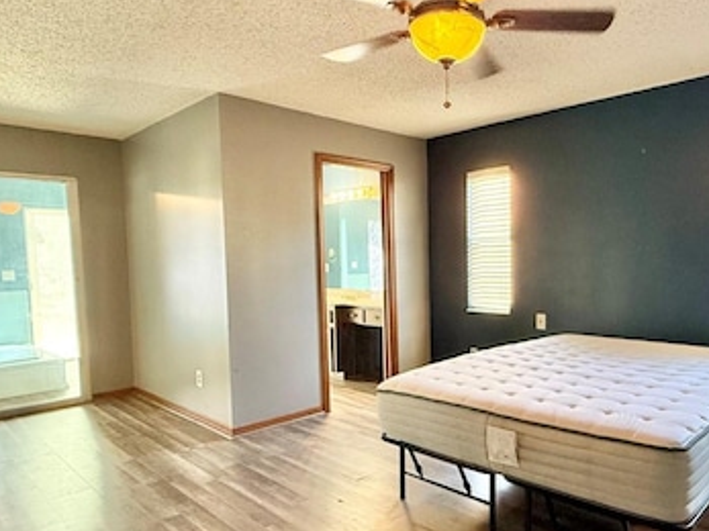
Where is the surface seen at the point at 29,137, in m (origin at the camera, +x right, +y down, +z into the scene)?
(-2.84, -1.12, 5.31)

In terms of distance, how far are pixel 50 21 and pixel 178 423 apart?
9.69 ft

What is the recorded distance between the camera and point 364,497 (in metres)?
2.84

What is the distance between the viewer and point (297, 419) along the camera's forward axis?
4281mm

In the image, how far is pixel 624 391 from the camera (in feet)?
7.13

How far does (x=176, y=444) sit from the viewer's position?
397 centimetres

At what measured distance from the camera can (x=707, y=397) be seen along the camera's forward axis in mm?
1969

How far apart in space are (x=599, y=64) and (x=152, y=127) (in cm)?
383

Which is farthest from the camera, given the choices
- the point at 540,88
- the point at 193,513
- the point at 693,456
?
the point at 540,88

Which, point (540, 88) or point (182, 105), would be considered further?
point (182, 105)

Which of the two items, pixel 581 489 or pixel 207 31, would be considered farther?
pixel 207 31

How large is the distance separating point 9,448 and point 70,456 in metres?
0.62

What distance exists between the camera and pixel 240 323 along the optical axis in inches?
160

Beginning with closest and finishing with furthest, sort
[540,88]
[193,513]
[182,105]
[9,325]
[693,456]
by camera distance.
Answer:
[693,456], [193,513], [540,88], [182,105], [9,325]

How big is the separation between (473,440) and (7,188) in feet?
16.1

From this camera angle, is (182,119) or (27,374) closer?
(182,119)

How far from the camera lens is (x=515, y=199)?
4550 millimetres

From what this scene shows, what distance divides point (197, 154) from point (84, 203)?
6.01 feet

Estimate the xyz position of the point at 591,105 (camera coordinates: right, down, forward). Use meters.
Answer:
(1.92, -1.28, 3.97)

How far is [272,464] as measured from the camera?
3408 millimetres

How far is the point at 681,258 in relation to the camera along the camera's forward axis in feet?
11.3

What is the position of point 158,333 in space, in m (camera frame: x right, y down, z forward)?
(-1.76, 0.66, 5.18)

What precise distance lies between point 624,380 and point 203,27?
2.78 metres
